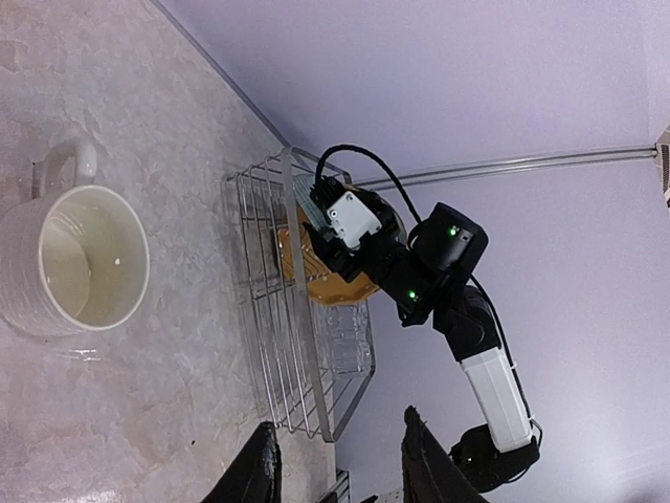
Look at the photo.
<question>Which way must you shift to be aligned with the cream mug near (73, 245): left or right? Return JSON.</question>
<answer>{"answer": "left"}</answer>
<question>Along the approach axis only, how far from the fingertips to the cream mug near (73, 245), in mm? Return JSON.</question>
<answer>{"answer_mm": 161}</answer>
